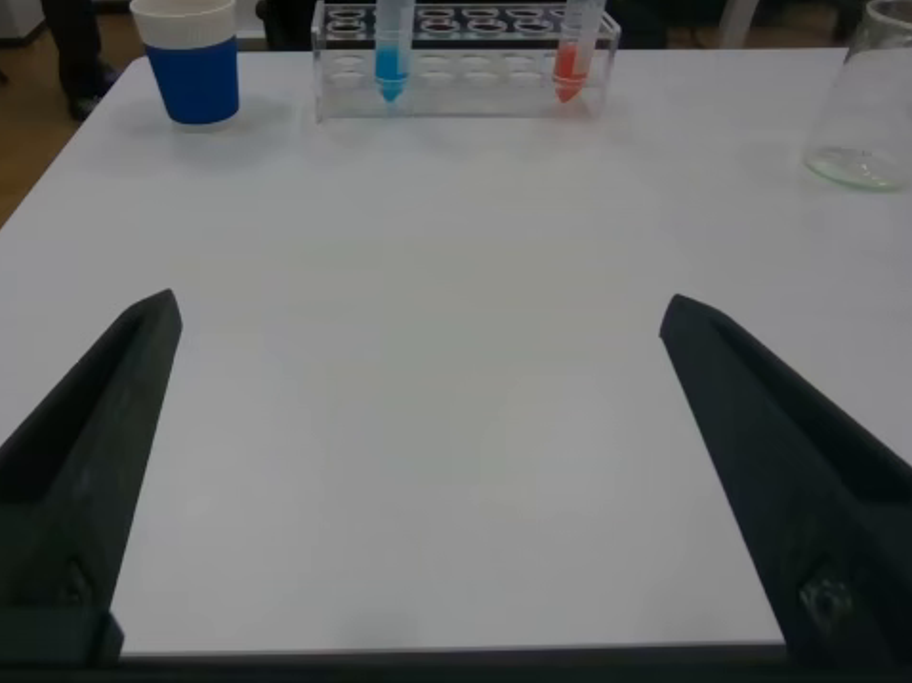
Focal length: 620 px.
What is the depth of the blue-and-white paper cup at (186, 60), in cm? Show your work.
Actual span ≈ 6.2 cm
Edge pixels: (151, 61), (235, 59)
Span in the image = √((235 - 151)² + (61 - 59)²) = 84 px
Distance from the camera = focal length · actual span / span in the image = 620 · 6.2 / 84 = 45.8 cm
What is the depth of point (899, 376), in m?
0.30
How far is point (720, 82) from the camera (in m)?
0.58
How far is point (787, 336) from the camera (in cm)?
32.5
